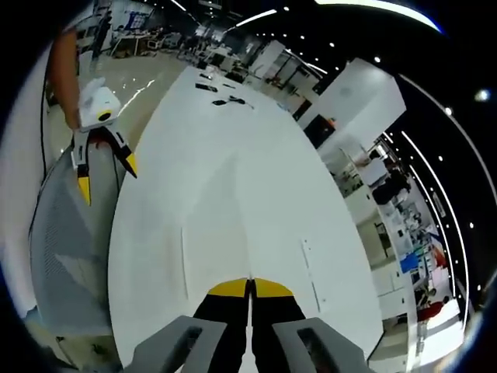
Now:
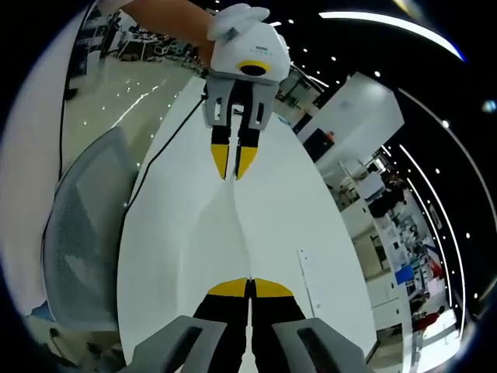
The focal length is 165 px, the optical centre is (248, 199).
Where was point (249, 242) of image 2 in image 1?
[249, 233]
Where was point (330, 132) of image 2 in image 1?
[331, 118]
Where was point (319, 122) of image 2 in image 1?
[319, 108]
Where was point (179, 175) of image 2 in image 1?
[173, 165]
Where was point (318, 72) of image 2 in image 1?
[316, 59]
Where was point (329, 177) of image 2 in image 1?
[331, 164]
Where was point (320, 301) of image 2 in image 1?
[325, 294]
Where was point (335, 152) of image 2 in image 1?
[336, 138]
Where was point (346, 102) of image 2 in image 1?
[346, 88]
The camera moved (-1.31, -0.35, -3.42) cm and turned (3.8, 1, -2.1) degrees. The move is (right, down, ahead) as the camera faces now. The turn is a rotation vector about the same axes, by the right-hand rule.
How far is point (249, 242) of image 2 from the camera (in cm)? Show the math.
Same point in image 1: (249, 233)
Lens distortion: small
Corrected for the turn = (249, 233) rotated by (-3.8, -1, 2.1) degrees = (245, 245)
Parallax in x = 245 - 249 = -4 px, too small to triangulate
Depth ≈ 49.2 cm
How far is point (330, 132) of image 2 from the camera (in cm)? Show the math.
Same point in image 1: (331, 118)
Lens distortion: too large to triangulate
Depth ≈ 270.7 cm
